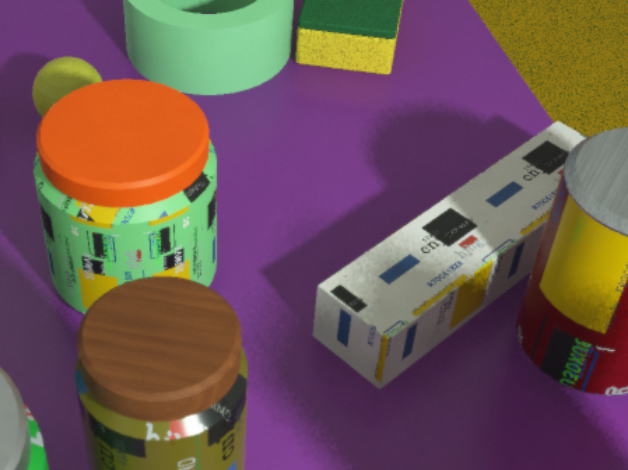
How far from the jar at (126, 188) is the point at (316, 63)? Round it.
10 inches.
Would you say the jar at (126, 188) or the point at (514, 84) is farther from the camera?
The point at (514, 84).
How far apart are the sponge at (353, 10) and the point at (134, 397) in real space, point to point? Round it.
16 inches.
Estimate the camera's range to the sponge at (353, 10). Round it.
27 inches.
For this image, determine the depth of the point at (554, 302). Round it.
20 inches.
